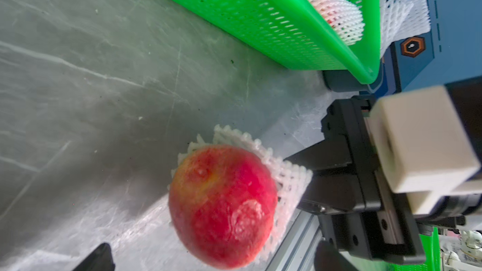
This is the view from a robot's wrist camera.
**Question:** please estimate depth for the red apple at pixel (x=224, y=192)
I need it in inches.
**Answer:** 4.1 in

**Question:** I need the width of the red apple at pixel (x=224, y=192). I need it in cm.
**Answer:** 5.3 cm

